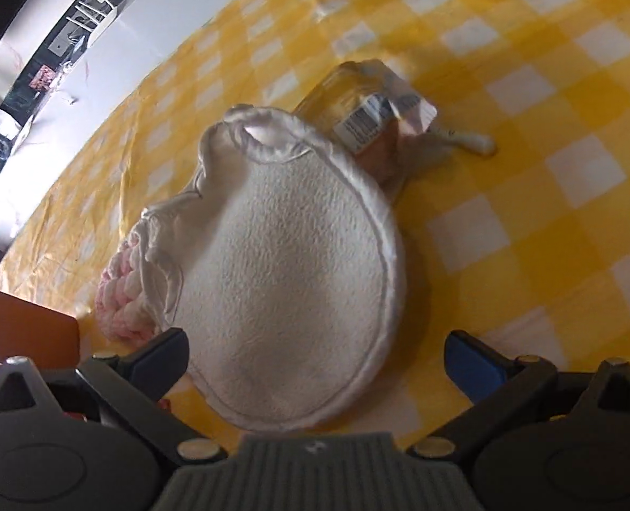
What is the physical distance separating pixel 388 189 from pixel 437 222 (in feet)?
0.095

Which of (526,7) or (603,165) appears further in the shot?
(526,7)

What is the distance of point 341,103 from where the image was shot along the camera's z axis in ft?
0.549

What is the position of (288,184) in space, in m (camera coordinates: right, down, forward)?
(-0.011, -0.029, 0.165)

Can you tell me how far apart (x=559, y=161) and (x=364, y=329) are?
0.111 meters

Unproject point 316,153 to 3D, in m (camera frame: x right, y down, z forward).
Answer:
(0.001, -0.041, 0.159)

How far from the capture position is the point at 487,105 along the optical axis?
176mm

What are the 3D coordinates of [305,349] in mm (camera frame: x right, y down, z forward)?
(-4, 37, 154)

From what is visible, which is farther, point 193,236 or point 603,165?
point 193,236

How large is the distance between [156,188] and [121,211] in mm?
50

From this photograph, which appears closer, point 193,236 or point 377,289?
point 377,289

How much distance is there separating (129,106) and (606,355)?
19.48 inches

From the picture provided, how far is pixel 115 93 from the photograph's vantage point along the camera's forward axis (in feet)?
4.933

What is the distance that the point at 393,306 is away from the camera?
13.7 centimetres

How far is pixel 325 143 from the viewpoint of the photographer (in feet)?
0.518

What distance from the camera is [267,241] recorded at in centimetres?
16.6

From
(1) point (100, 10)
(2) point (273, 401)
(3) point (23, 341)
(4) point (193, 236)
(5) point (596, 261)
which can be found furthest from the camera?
(1) point (100, 10)

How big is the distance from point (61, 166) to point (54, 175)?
0.081 metres

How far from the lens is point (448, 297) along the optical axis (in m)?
0.158

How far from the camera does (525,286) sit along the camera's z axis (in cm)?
14.2

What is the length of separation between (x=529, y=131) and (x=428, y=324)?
10.0cm

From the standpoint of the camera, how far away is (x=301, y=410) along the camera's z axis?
0.153m

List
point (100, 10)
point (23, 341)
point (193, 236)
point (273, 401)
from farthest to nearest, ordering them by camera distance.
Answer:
point (100, 10)
point (23, 341)
point (193, 236)
point (273, 401)
